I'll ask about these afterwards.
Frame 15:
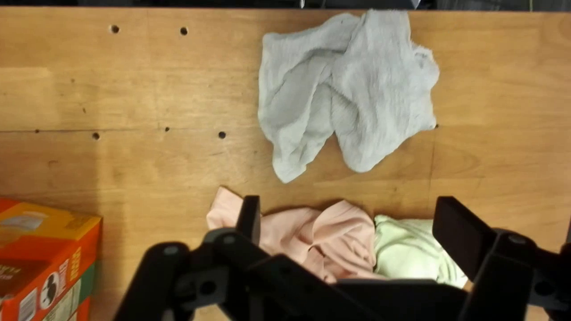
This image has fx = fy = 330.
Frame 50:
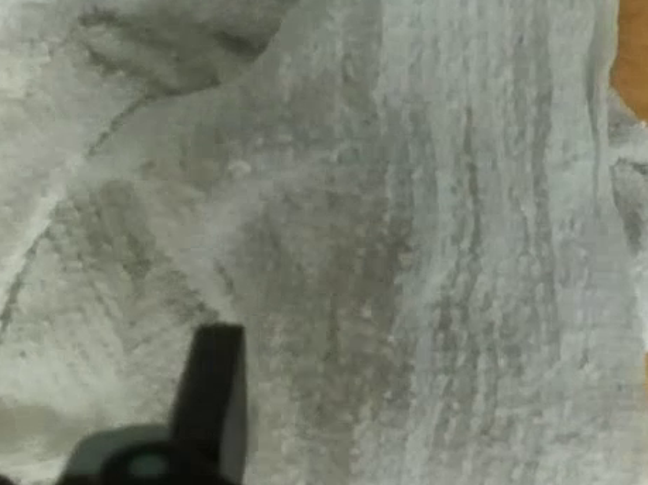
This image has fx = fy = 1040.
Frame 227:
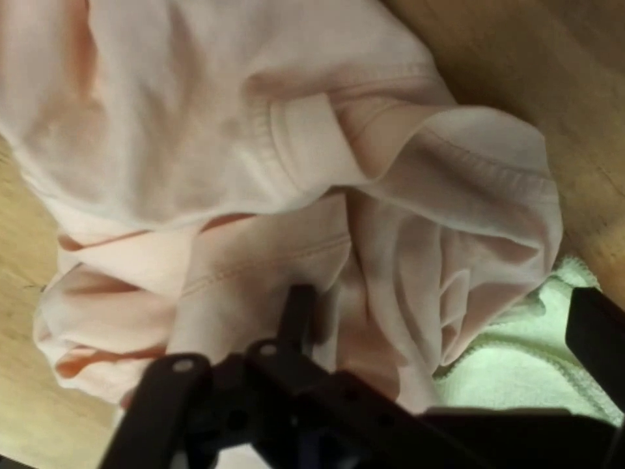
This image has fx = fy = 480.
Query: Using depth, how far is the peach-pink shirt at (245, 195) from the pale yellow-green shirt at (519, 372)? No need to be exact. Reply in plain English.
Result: About 139 mm.
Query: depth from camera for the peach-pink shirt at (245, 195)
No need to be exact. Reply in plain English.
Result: I'd say 130 mm.
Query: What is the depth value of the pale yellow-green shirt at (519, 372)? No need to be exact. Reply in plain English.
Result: Approximately 192 mm.
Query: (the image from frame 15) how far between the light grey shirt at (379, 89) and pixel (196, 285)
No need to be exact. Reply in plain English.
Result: It's about 298 mm.
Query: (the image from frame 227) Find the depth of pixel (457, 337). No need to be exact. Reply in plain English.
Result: Approximately 180 mm.
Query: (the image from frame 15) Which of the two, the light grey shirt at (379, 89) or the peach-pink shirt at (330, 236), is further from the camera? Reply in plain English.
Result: The peach-pink shirt is farther.
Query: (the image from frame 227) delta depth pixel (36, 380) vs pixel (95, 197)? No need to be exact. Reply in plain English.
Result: About 141 mm.
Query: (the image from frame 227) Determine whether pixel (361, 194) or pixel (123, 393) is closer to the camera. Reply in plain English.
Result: Pixel (361, 194) is closer.
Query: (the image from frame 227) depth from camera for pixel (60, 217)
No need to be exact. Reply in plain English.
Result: Somewhere near 165 mm.
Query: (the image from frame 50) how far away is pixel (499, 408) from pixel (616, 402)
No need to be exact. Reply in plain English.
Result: They're about 24 mm apart.
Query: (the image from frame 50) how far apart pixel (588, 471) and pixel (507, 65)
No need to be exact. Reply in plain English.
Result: That's roughly 79 mm.
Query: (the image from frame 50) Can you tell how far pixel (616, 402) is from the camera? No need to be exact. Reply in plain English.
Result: It's about 199 mm away.
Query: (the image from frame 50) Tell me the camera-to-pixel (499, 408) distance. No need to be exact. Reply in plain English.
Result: Around 193 mm.
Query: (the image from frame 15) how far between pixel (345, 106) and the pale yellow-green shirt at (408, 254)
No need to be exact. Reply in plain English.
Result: About 217 mm.
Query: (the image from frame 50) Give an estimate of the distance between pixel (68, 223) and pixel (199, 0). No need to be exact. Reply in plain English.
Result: Around 58 mm, point to point.
